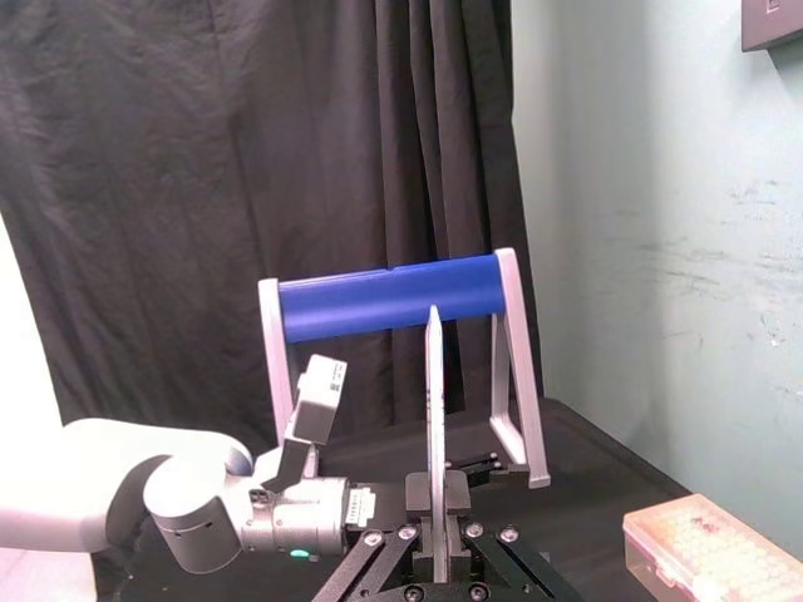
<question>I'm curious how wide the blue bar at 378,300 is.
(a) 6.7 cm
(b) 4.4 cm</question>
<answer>a</answer>
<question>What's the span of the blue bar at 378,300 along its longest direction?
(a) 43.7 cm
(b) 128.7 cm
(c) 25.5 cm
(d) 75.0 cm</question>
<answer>c</answer>
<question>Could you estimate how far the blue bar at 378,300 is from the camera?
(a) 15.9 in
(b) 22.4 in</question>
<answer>b</answer>
